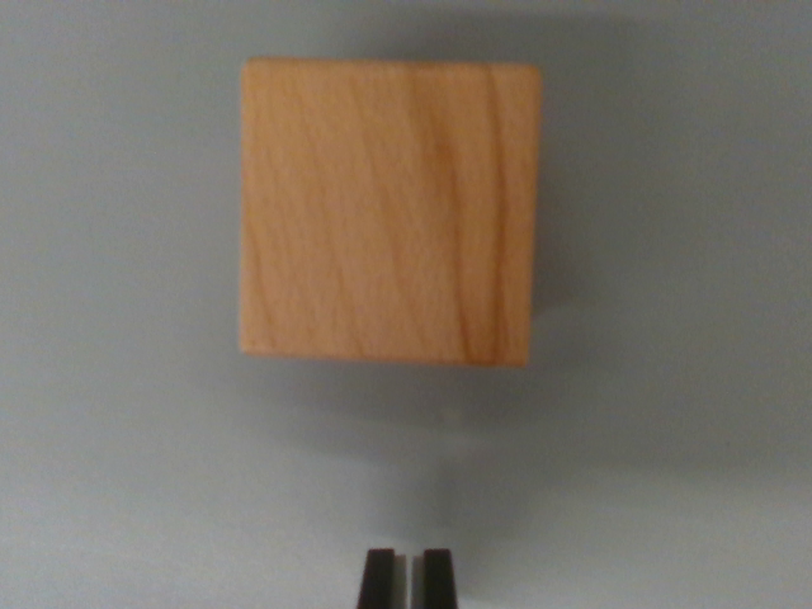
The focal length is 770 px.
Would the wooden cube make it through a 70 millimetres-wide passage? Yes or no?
Yes.
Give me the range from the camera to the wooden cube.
113 millimetres.
